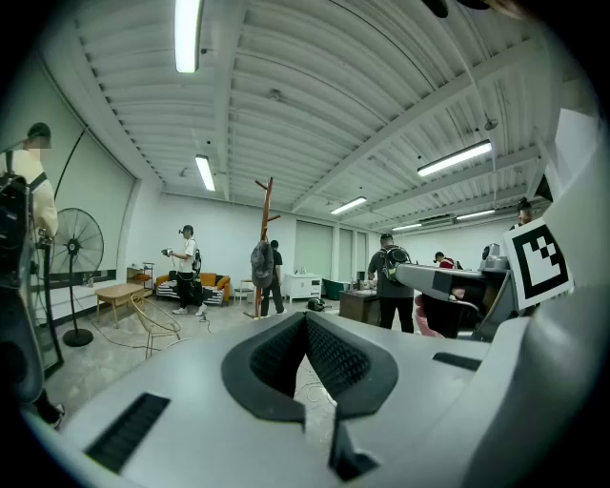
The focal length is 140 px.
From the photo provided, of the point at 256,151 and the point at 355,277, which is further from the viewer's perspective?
the point at 355,277

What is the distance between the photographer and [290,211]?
6.039m

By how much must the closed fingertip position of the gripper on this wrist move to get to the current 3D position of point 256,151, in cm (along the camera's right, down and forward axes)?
(-113.0, -215.7, 276.1)

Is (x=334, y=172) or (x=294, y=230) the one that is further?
(x=294, y=230)

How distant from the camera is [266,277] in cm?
107.5

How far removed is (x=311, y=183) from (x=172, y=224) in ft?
17.299

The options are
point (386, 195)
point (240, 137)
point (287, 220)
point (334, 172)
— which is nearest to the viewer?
point (240, 137)

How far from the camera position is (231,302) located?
15.217 ft

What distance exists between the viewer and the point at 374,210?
5361 mm

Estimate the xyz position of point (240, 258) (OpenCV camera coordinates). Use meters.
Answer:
(-2.558, 0.622, 5.334)

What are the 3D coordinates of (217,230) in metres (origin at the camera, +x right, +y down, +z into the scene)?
(-3.391, -0.492, 5.024)

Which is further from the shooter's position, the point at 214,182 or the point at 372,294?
the point at 214,182

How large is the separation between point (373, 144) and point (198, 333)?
5.136m

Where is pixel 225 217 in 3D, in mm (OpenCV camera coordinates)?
(-3150, -986, 5162)

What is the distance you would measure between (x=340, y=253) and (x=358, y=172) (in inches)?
178.56

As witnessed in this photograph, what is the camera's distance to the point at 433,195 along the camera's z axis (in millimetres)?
4006

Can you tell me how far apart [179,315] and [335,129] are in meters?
5.606

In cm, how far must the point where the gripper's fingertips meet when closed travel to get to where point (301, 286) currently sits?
584.0

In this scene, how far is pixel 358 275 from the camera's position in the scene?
24.213 feet

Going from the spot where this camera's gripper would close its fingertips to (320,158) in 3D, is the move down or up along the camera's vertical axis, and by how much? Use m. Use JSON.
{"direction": "up", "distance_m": 2.064}

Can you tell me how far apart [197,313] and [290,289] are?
331.6 centimetres

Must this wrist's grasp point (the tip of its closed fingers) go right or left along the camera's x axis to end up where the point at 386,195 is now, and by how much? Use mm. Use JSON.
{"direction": "right", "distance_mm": 2869}

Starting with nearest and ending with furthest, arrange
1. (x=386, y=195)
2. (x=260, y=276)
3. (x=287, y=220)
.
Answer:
1. (x=260, y=276)
2. (x=386, y=195)
3. (x=287, y=220)

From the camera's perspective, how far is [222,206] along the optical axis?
5.126m

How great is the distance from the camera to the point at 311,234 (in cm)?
680.5

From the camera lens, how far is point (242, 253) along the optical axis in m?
5.380

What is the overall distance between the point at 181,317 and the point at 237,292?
2.022 m
